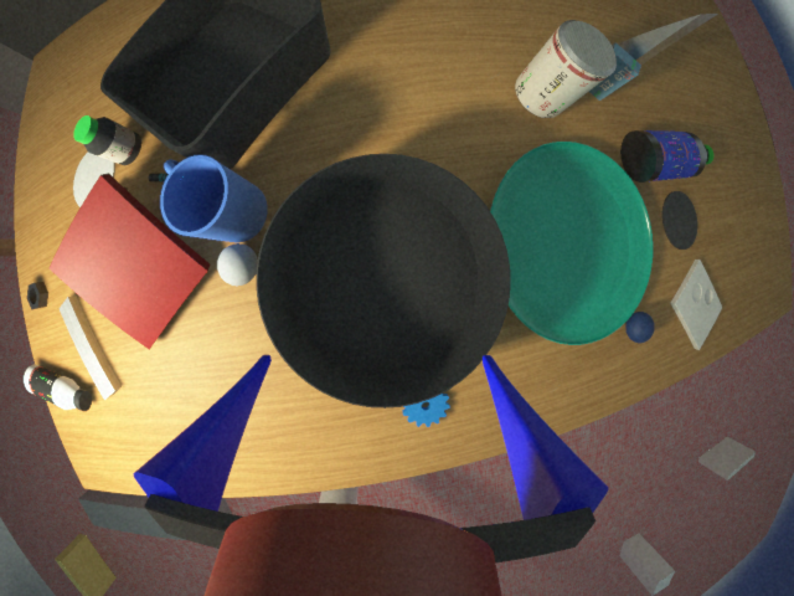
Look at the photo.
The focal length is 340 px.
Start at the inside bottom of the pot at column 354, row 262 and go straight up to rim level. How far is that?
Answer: About 7.9 cm.
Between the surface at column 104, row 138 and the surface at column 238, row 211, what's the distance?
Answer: About 21.3 cm.
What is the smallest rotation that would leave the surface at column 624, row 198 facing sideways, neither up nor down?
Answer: About 70 degrees.
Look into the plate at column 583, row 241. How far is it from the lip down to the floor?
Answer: About 1.5 cm.
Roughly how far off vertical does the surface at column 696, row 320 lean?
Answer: About 90 degrees.
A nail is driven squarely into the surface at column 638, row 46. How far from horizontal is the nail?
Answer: About 0 degrees.
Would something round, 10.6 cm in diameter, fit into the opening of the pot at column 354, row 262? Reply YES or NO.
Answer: YES.
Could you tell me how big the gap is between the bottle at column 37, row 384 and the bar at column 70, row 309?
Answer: About 2.7 cm.
